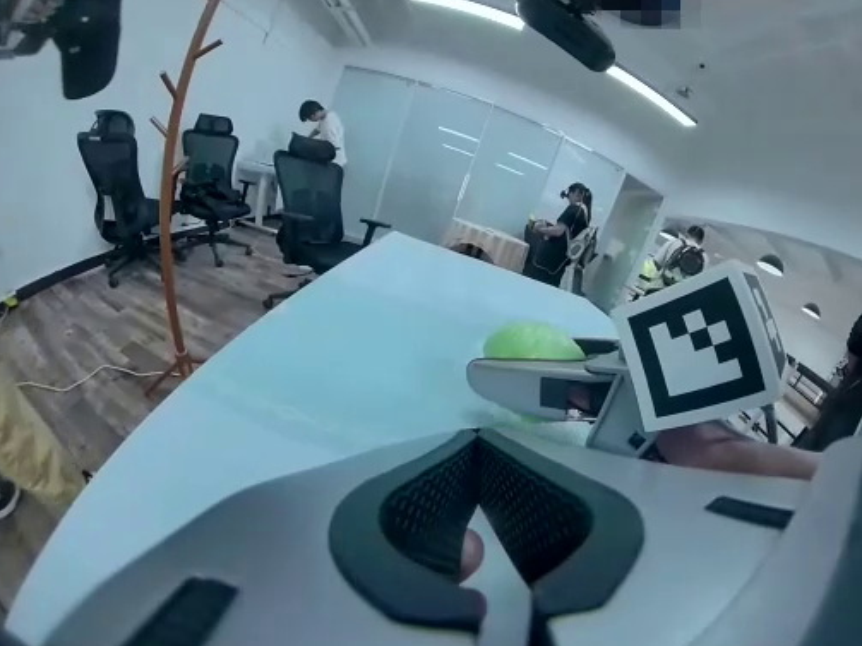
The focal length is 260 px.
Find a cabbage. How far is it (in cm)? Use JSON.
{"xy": [535, 343], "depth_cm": 20.5}
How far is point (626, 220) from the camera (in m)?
4.177
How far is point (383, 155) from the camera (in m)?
2.966
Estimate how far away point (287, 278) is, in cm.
173.9
